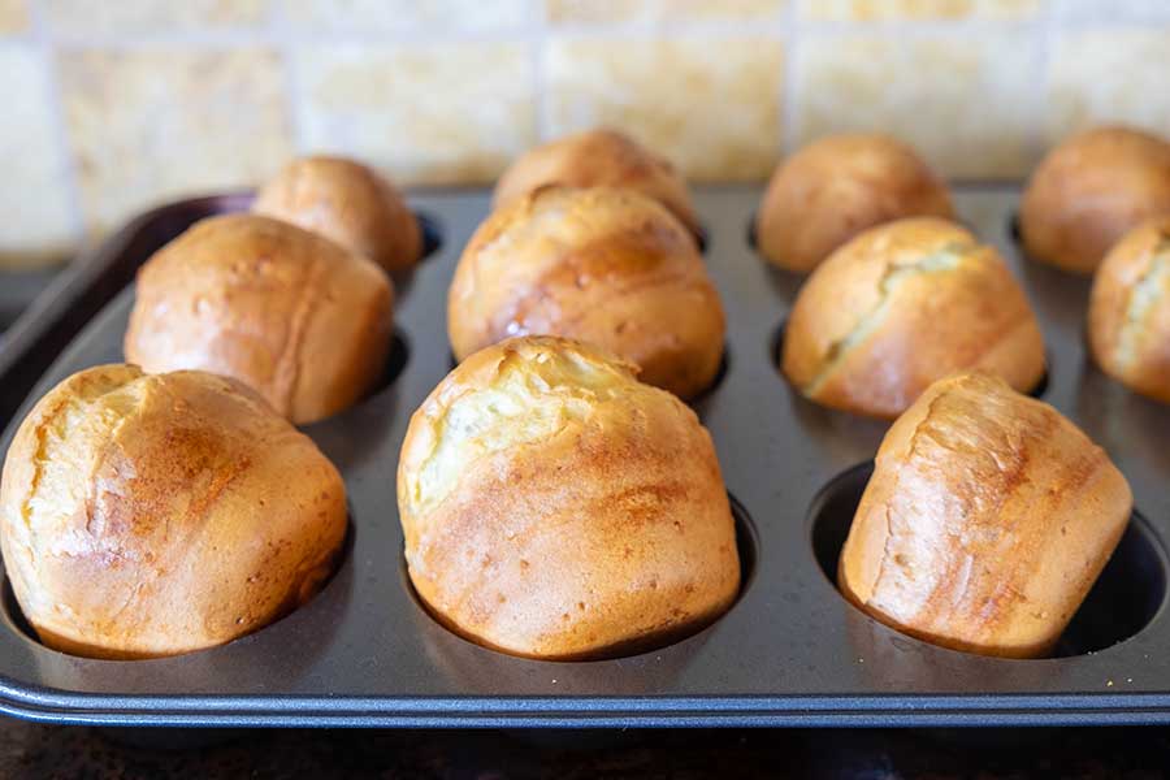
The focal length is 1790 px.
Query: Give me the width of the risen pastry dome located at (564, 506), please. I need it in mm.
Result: 69
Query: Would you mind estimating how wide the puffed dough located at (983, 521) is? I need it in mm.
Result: 59
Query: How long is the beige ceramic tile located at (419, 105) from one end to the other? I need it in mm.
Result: 86
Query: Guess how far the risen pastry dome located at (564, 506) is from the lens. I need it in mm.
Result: 400
